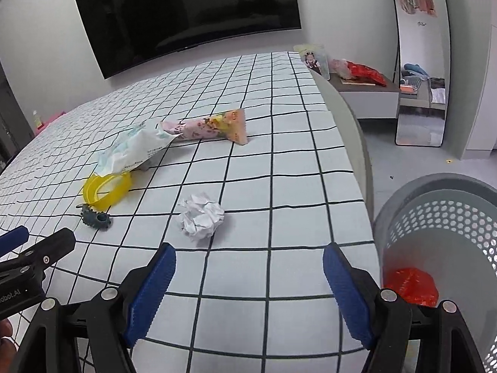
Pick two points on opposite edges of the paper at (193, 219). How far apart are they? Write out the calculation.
True span ≈ 3.2 cm
Endpoints: (184, 232), (210, 199)
Span in pixels = √((210 − 184)² + (232 − 199)²) = 42 px
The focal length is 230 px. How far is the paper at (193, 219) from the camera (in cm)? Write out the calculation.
Distance from the camera = focal length × true span ÷ span in pixels = 230 × 3.2 ÷ 42 = 17.5 cm
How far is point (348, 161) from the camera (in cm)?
21.4
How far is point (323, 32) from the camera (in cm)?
110.9
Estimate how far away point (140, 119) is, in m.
0.412
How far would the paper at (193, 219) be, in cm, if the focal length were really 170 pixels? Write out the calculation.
Distance from the camera = focal length × true span ÷ span in pixels = 170 × 3.2 ÷ 42 = 13.0 cm
